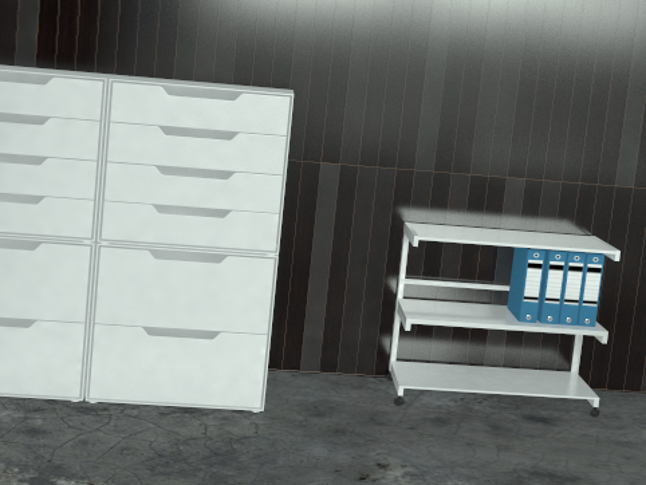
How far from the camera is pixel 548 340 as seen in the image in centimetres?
499

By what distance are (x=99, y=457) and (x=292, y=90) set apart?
5.38ft

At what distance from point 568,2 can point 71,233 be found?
85.1 inches

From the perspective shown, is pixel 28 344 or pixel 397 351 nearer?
pixel 28 344

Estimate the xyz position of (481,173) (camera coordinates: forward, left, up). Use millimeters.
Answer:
(4850, -653, 284)

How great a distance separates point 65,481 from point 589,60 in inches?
104

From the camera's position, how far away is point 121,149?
420 cm

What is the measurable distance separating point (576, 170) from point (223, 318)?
1610 millimetres

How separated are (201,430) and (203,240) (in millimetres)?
664

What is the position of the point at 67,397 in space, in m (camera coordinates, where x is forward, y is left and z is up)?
(4.39, 0.92, -0.56)

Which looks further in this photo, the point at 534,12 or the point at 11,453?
the point at 534,12

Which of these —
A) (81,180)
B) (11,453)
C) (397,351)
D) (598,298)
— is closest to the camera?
(11,453)

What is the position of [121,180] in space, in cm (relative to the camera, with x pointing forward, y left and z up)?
(422, 70, 22)

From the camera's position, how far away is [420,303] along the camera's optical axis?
484 centimetres

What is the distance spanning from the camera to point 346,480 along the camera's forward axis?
377 cm

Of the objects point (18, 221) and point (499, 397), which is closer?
point (18, 221)

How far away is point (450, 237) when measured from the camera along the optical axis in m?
4.52

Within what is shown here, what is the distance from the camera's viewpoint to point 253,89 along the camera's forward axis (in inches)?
173

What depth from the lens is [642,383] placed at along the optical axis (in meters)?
5.05

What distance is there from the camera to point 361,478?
3.79m

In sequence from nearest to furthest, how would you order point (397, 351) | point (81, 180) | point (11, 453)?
1. point (11, 453)
2. point (81, 180)
3. point (397, 351)

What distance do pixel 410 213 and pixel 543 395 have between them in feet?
2.99

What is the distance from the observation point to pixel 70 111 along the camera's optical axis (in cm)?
417
